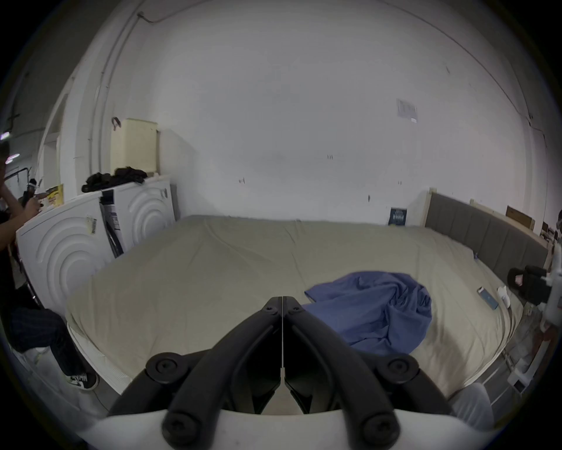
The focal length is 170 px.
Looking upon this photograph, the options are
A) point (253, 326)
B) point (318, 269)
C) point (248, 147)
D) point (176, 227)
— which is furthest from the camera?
point (248, 147)

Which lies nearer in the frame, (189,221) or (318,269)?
(318,269)

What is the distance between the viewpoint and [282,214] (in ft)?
4.124

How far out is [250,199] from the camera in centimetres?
124.0

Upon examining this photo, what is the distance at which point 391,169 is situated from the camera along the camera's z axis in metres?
1.060

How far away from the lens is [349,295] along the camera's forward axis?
42.9 cm

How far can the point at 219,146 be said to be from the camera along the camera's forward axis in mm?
1121

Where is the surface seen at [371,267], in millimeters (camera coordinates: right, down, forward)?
(362, 169, 597)

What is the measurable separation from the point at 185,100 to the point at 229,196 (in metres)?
0.960

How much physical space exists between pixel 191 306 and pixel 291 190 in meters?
0.989

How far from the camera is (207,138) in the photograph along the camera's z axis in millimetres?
1102

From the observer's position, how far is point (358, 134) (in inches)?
39.63

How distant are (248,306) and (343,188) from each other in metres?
1.043

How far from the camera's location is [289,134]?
3.473 feet

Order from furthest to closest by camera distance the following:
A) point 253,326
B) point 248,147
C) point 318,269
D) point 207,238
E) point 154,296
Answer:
1. point 248,147
2. point 207,238
3. point 318,269
4. point 154,296
5. point 253,326

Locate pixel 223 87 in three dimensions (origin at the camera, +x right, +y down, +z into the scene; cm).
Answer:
(-45.2, -108.0, 94.9)

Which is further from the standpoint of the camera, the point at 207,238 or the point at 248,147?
the point at 248,147

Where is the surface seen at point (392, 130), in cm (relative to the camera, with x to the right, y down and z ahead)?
(85.0, -73.0, 95.2)

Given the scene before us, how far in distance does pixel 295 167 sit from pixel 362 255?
29.74 inches

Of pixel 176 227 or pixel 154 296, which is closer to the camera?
pixel 154 296

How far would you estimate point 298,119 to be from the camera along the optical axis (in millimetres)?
1016

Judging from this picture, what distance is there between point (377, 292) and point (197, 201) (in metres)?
1.381

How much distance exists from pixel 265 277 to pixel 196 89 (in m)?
1.520
